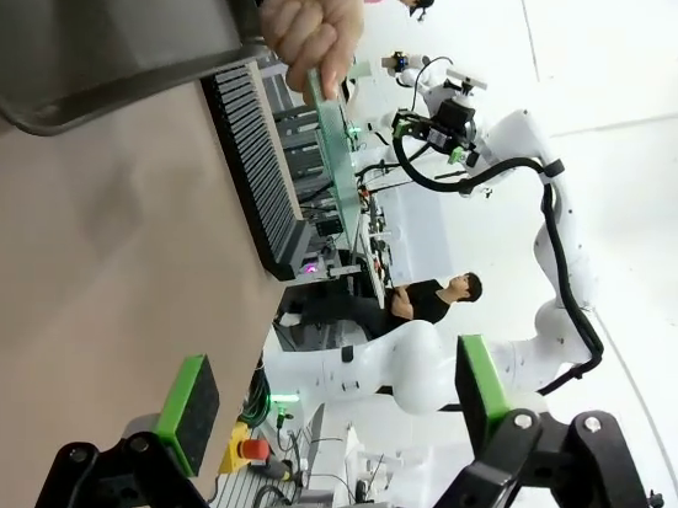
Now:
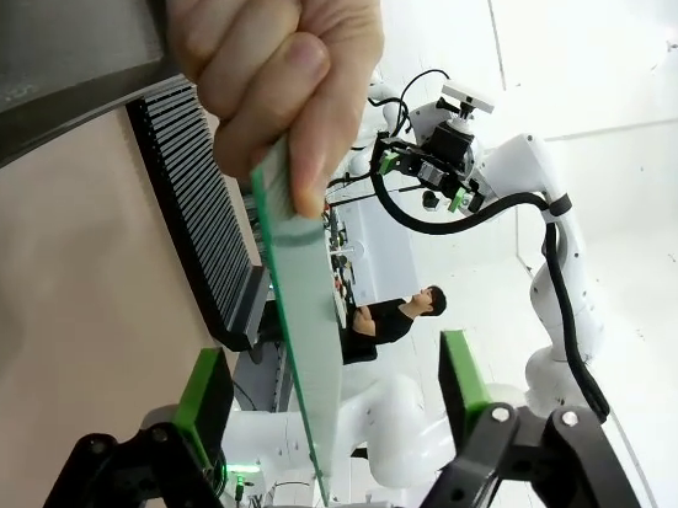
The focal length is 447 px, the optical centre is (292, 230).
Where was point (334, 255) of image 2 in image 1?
[372, 237]
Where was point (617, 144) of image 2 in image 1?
[649, 135]
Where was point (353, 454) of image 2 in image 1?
[380, 390]
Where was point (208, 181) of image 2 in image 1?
[262, 146]
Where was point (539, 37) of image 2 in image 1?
[570, 29]
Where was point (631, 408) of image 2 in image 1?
[660, 396]
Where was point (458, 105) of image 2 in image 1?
[460, 84]
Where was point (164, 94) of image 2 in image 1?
[228, 77]
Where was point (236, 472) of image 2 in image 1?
[278, 402]
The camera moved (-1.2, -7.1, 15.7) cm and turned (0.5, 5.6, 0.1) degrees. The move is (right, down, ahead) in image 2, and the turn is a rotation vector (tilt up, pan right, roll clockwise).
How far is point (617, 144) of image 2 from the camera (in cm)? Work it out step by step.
Match in image 1: (649, 135)
Lens distortion: too large to triangulate
Estimated depth ≈ 374.6 cm
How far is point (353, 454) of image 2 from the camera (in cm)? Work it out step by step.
Match in image 1: (380, 390)
Lens distortion: too large to triangulate
Estimated depth ≈ 77.3 cm
